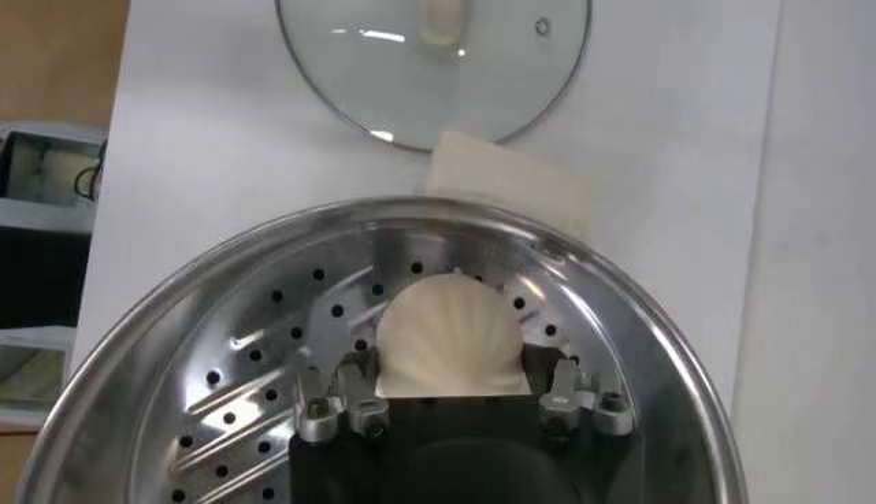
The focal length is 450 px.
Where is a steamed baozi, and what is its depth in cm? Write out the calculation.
Position in the image: (451, 336)
Opposite edges: (375, 336), (521, 331)
Apparent size = √((521 - 375)² + (336 - 331)²) = 146 px
Physical size ≈ 7.8 cm
Distance = focal length · physical size / apparent size = 450 · 7.8 / 146 = 24.0 cm
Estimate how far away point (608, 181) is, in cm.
42.9
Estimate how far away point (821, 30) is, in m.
0.45
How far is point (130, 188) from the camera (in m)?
0.38
